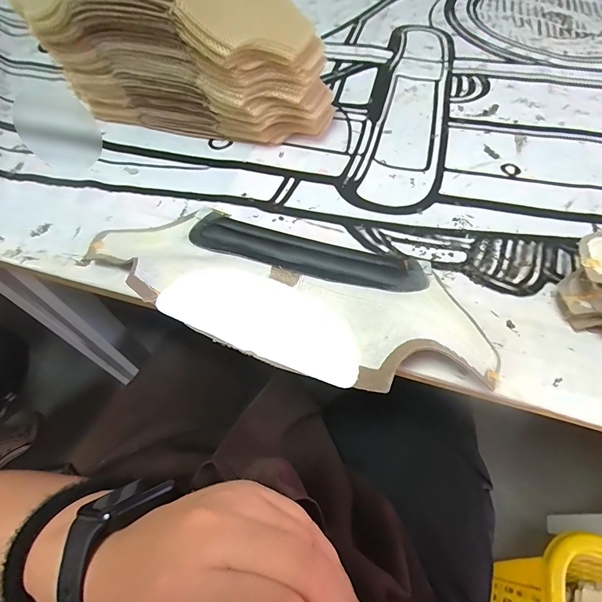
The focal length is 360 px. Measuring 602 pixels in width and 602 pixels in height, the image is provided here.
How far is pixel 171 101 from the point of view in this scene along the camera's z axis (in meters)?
0.41

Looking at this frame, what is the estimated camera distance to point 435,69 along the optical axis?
0.52 m

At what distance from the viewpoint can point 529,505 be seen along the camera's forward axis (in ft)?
3.02

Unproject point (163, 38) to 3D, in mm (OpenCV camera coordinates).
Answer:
(-131, -250, 345)

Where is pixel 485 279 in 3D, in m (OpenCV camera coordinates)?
(0.170, -0.019, 0.333)

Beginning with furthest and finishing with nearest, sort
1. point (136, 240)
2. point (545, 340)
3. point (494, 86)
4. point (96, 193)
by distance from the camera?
point (494, 86), point (96, 193), point (136, 240), point (545, 340)

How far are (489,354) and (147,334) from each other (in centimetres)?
49.7

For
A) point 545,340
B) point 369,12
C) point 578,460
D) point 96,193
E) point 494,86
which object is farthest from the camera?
point 578,460

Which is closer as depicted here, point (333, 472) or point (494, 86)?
point (333, 472)

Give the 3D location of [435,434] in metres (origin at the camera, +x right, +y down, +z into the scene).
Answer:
(0.158, 0.157, 0.425)

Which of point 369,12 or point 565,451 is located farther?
point 565,451

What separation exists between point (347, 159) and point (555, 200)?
0.23 metres

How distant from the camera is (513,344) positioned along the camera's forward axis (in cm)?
29.7

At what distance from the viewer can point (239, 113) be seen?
15.76 inches

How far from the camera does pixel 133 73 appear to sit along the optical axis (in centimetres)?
39.1

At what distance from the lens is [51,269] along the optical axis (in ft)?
1.17

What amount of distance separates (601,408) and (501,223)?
0.618 ft

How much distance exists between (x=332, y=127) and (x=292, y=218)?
162 mm

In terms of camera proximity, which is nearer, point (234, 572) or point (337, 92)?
point (234, 572)

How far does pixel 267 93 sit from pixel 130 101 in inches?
7.29

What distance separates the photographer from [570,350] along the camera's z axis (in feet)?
0.96

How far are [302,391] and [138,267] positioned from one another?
293mm

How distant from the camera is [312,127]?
433mm
